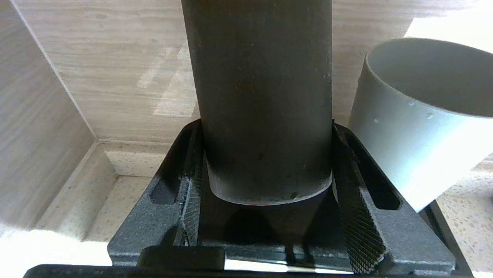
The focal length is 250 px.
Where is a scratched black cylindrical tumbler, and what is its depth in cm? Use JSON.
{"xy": [259, 39], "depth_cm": 9.2}
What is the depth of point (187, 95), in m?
0.221
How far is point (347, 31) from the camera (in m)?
0.176
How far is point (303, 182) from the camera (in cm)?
11.3
